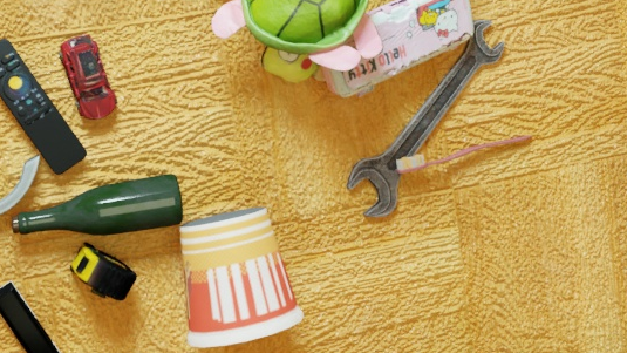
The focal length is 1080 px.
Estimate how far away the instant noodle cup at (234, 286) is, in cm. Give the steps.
Edge pixels: (219, 214), (248, 341)
Actual size across the line of sight: about 13.9 cm
Apparent size = sqrt((248 - 219)^2 + (341 - 214)^2) = 130 px
Depth = focal length * actual size / apparent size = 1080 * 13.9 / 130 = 115.5 cm
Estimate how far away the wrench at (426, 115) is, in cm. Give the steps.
Edge pixels: (486, 41), (365, 216)
Actual size across the line of sight: about 24.9 cm
Apparent size = sqrt((486 - 365)^2 + (216 - 41)^2) = 213 px
Depth = focal length * actual size / apparent size = 1080 * 24.9 / 213 = 126.3 cm
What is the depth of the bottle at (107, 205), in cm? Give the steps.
Edge pixels: (12, 225), (181, 198)
Actual size across the line of sight: about 18.0 cm
Apparent size = sqrt((181 - 12)^2 + (225 - 198)^2) = 171 px
Depth = focal length * actual size / apparent size = 1080 * 18.0 / 171 = 113.7 cm
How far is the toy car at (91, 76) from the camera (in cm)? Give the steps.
Edge pixels: (74, 36), (102, 118)
Actual size across the line of sight: about 9.1 cm
Apparent size = sqrt((102 - 74)^2 + (118 - 36)^2) = 87 px
Depth = focal length * actual size / apparent size = 1080 * 9.1 / 87 = 113.0 cm
